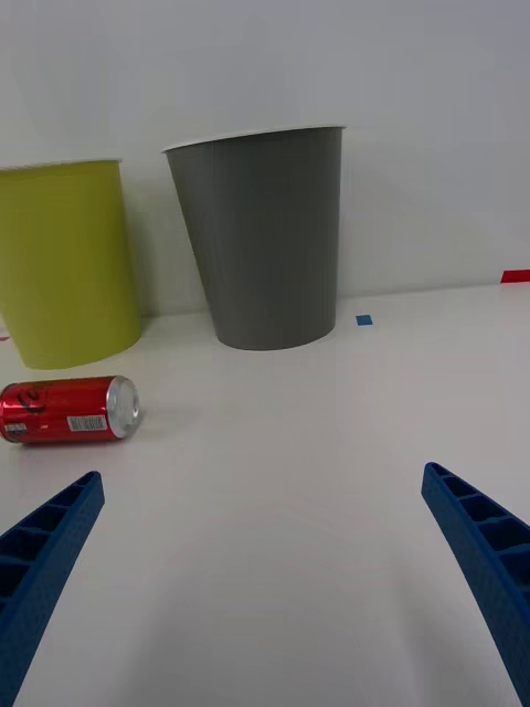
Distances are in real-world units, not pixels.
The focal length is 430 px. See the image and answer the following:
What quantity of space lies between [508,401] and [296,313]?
230mm

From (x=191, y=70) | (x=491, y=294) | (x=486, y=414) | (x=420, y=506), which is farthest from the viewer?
(x=491, y=294)

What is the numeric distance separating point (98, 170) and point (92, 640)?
44.4cm

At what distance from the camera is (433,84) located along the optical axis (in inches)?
21.41

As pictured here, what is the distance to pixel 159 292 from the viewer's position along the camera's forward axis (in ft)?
2.214

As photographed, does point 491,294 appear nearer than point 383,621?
No

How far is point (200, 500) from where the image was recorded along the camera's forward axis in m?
0.287

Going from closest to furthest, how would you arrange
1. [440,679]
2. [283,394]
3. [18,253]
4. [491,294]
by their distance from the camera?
1. [440,679]
2. [283,394]
3. [18,253]
4. [491,294]

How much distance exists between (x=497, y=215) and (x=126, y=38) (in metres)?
0.545

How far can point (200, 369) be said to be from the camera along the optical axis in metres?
0.482

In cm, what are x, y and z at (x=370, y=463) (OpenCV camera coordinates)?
(7.5, 7.6, 30.2)

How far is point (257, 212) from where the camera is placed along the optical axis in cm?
43.1

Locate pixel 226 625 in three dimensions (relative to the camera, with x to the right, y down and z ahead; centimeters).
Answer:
(-1.7, 13.0, 20.5)

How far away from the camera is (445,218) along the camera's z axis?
613mm

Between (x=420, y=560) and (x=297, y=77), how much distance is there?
0.562 meters

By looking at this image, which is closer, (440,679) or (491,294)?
(440,679)

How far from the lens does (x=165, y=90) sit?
0.557m

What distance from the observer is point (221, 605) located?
215mm

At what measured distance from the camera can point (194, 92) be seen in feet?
1.824

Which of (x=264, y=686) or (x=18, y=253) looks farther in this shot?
(x=18, y=253)

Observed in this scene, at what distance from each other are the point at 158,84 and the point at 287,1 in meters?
0.185

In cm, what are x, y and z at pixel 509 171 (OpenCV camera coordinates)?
(33.5, -24.9, 58.3)

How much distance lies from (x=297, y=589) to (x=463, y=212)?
571 millimetres
